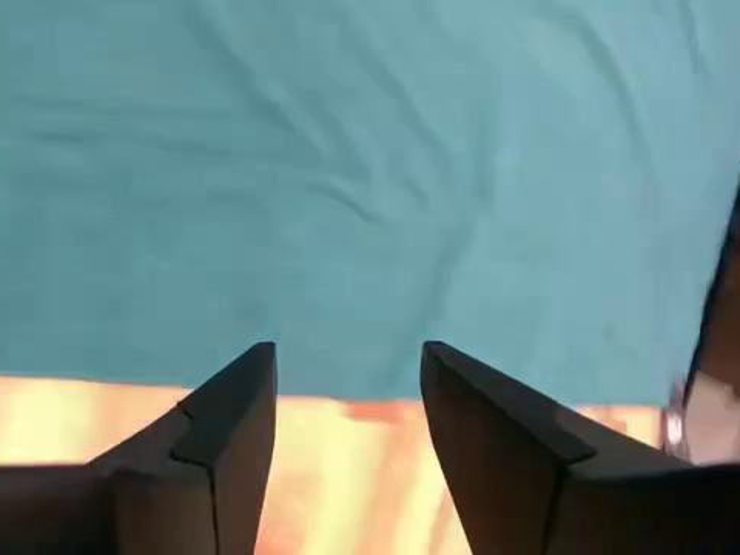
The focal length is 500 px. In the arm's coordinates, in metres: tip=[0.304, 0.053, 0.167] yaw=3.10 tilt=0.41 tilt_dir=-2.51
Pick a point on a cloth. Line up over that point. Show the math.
Cloth: at (306, 184)
Spot straight below the gripper: (226, 286)
Gap right in the picture ≈ 0.047 m
Gap up in the picture ≈ 0.058 m
Picture right, in the arm's axes = (cos(yaw), sin(yaw)) = (cos(3.10), sin(3.10)) = (-0.999, 0.042)
Picture up, in the arm's axes = (-sin(yaw), cos(yaw)) = (-0.042, -0.999)
Move = gap right × picture right + gap up × picture up = 0.047 × (-0.999, 0.042) + 0.058 × (-0.042, -0.999) = (-0.049, -0.056) m
Goal = tip + move = (0.304, 0.053) + (-0.049, -0.056) = (0.255, -0.003) m
Length of the move = √((-0.049)² + (-0.056)²) = 0.074 m
Already lined up (within 0.02 m)? 0.074 ≥ 0.02, so no
